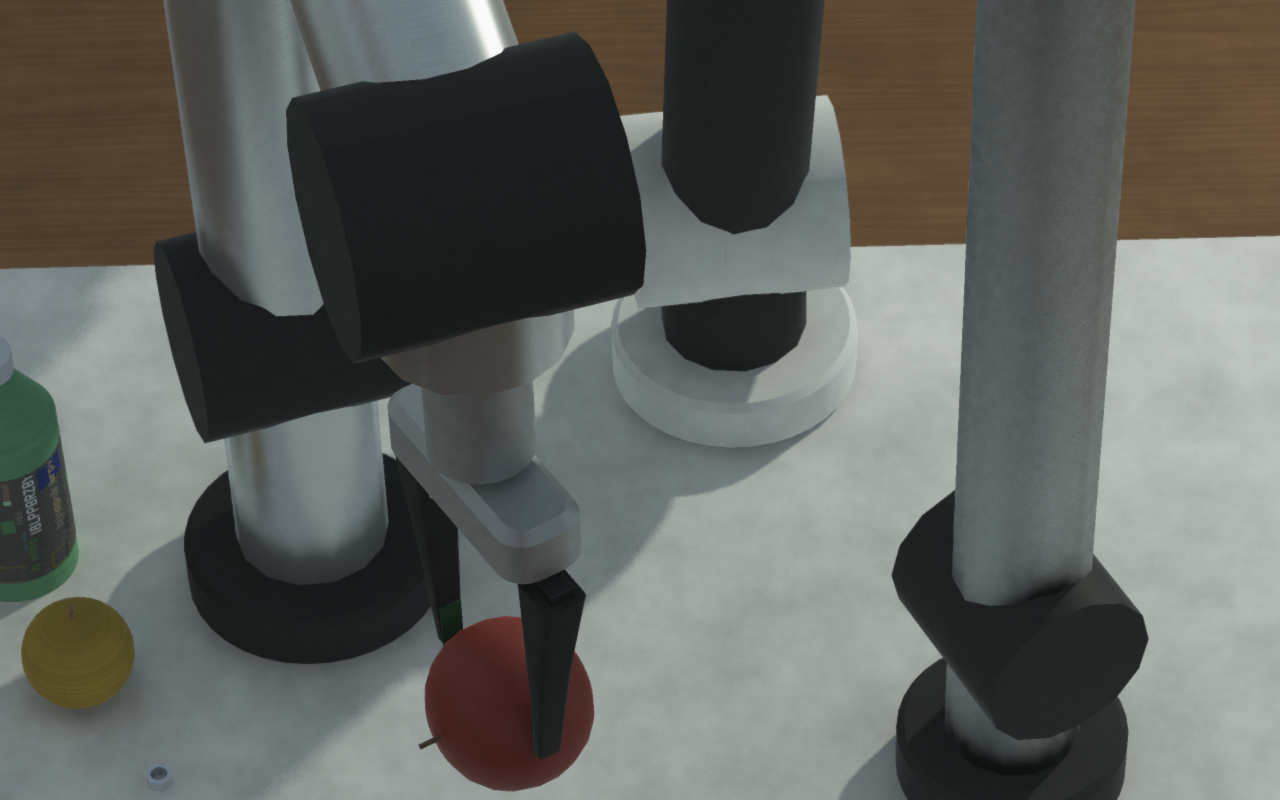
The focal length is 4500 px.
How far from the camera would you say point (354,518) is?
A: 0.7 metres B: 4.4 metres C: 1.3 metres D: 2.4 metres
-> D
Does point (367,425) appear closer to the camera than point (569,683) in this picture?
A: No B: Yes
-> A
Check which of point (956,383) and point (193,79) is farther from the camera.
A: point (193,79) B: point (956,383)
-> B
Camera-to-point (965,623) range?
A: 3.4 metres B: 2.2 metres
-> B
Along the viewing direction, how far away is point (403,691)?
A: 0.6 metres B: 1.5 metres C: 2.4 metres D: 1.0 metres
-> C
